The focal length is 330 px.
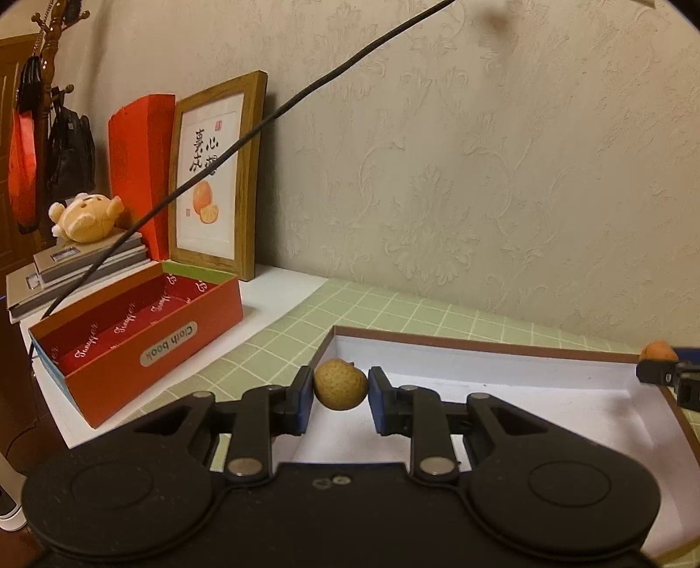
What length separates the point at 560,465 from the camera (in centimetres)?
5.1

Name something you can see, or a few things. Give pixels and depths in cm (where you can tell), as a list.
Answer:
- black cable [306, 92]
- plush toy [85, 219]: 52.5 cm
- round tan fruit [341, 385]: 13.3 cm

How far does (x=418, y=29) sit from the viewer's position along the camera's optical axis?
0.322 meters

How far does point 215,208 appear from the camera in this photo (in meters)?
0.524

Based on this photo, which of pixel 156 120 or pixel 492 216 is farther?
pixel 156 120

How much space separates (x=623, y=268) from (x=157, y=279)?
0.666 m

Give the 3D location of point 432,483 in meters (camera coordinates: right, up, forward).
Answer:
(0.018, -0.038, 0.056)

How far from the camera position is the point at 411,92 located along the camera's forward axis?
368 millimetres

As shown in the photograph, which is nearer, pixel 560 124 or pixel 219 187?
pixel 560 124

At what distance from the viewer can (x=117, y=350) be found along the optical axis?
0.237 metres

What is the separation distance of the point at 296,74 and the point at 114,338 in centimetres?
47.5

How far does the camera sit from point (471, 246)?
0.414 m

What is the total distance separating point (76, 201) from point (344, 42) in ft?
2.168

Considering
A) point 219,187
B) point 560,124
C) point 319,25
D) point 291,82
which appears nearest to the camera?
point 560,124

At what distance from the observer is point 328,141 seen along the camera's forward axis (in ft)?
1.494

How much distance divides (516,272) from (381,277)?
20.4cm

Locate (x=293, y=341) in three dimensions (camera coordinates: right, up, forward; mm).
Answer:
(-56, -51, 355)

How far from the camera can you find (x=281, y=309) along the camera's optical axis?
1.416 ft
